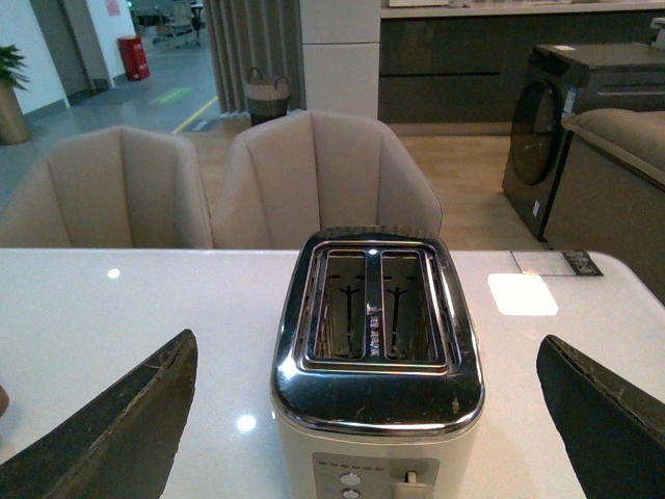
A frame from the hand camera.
In the end effector's own frame, reaching the toaster at (x=374, y=386) takes a move of 2.0 centimeters to the right, 14.8 centimeters down and 12.2 centimeters forward.
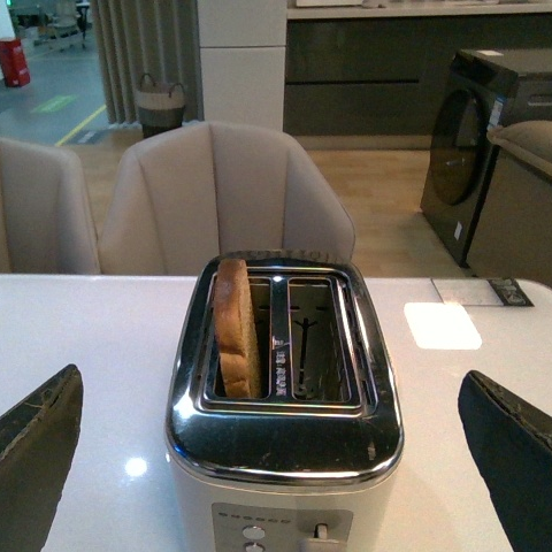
In the end effector's own frame, reaching the toaster at (x=283, y=467) takes a move of 2.1 centimeters to the right, 15.1 centimeters down and 9.5 centimeters forward.
